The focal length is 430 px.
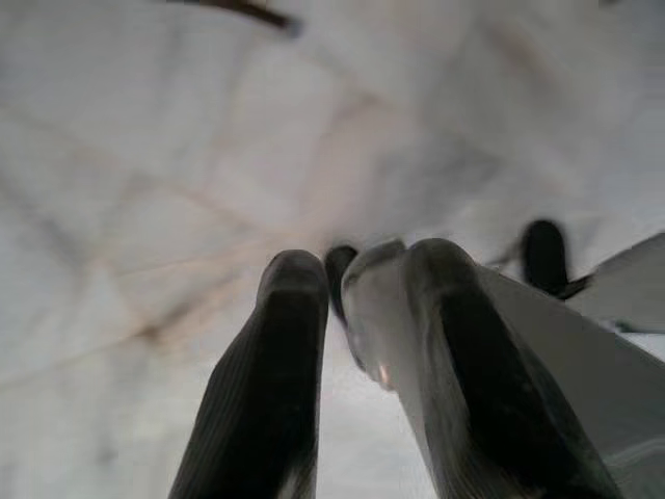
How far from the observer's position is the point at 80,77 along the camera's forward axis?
0.811 m

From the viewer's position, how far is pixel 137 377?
2.114ft

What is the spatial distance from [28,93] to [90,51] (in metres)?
0.145

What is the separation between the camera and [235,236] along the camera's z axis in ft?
2.088

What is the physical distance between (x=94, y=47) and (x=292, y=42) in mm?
441

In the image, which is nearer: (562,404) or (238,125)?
(562,404)

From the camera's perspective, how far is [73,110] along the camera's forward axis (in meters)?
0.788

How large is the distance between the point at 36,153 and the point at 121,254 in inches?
12.08

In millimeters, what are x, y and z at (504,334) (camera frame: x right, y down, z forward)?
(27, 14, 68)

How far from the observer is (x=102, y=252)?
0.641 metres

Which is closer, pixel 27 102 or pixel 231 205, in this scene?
pixel 231 205

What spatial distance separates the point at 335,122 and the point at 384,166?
4.11 inches

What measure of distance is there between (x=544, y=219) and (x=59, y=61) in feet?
3.119

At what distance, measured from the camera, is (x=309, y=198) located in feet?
2.092

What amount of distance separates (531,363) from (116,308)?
2.234ft

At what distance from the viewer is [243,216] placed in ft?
2.086

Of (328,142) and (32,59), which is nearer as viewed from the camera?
(328,142)

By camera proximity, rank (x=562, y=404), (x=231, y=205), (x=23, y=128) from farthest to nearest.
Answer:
1. (x=23, y=128)
2. (x=231, y=205)
3. (x=562, y=404)

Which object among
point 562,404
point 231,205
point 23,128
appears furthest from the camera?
point 23,128

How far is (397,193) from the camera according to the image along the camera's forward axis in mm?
646

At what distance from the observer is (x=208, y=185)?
25.07 inches

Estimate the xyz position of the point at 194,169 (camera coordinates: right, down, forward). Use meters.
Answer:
(-0.214, -0.119, 0.642)

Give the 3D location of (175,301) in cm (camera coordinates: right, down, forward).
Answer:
(-24.3, 8.1, 63.9)
